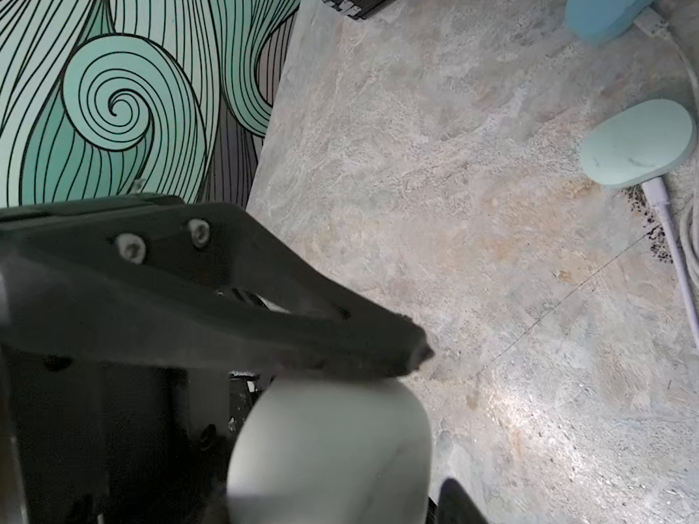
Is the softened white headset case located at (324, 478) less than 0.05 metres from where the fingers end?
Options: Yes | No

Yes

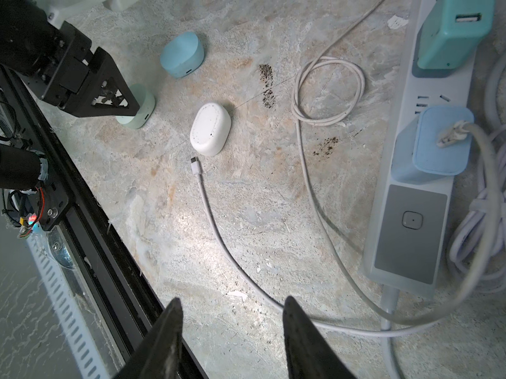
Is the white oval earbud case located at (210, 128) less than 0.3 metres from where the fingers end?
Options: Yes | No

Yes

